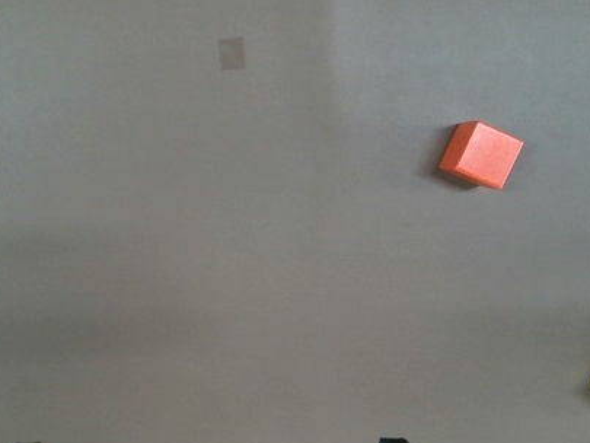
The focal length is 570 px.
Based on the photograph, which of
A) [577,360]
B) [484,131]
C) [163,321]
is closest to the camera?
[484,131]

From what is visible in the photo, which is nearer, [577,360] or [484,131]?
[484,131]

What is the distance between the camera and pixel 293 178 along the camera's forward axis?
0.57m

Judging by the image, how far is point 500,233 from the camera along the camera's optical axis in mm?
594

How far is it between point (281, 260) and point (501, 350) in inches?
10.00

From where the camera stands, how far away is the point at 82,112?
54.3 cm

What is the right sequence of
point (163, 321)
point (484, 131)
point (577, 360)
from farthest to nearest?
1. point (577, 360)
2. point (163, 321)
3. point (484, 131)

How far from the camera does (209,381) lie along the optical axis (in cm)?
59.0

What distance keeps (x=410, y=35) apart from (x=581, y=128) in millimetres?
197

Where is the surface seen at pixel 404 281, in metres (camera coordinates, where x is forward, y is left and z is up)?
(0.593, -0.112, -0.063)

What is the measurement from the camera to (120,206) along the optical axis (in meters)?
0.56

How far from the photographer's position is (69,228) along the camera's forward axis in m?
0.56

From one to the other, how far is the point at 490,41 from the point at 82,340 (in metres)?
0.51

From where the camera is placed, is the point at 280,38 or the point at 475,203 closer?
the point at 280,38

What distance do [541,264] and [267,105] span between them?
32.6 centimetres

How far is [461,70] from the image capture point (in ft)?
1.86

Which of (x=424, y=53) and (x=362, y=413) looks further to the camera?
(x=362, y=413)

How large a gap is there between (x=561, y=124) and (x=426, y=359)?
0.27 meters

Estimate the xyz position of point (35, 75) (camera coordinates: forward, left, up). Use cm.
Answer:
(53.4, 25.3, 14.3)

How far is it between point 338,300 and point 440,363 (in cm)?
13.0

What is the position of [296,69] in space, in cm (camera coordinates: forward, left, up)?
(55.5, 0.0, 14.8)

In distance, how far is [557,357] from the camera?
0.62 metres

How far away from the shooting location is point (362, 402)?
0.61 metres
